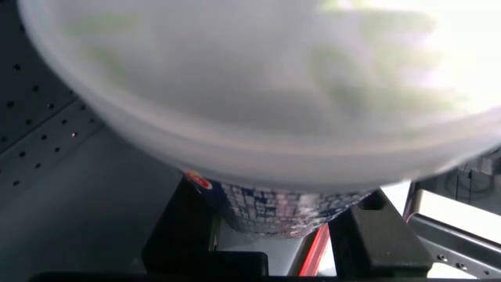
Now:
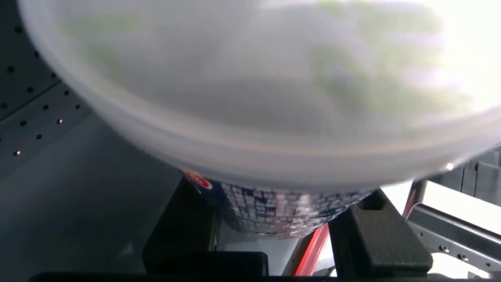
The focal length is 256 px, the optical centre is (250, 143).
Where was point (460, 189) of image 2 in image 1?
[455, 198]
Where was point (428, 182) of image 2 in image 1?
[424, 192]
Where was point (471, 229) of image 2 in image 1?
[470, 238]
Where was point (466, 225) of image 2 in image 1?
[465, 234]
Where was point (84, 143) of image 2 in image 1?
[97, 155]
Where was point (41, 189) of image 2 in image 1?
[58, 199]
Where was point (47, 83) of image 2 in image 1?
[64, 100]
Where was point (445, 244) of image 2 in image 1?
[442, 253]
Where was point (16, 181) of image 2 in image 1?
[35, 191]
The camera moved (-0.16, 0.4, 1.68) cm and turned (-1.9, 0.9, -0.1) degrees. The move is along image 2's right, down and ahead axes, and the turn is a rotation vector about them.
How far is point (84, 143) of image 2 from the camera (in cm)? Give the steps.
In image 1: (97, 155)
Lens distortion: small
With the camera's turn undone = (97, 155) rotated by (1.9, -0.9, 0.1) degrees = (92, 146)
Disparity in x = 92 - 84 = 8 px, too small to triangulate
Estimated depth: about 26.6 cm
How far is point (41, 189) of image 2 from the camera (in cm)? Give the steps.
In image 1: (58, 199)
Lens distortion: small
With the camera's turn undone = (58, 199) rotated by (1.9, -0.9, 0.1) degrees = (53, 190)
Disparity in x = 53 - 41 = 12 px
Pixels from centre = 53 - 250 = -197 px
Depth = (focal length * move right - pixels from centre * move ahead) / disparity = (256 * (-0.16) - (-197) * 1.68) / 12 = (-40.96 - (-330.96)) / 12 = 290 / 12 = 24.2 cm
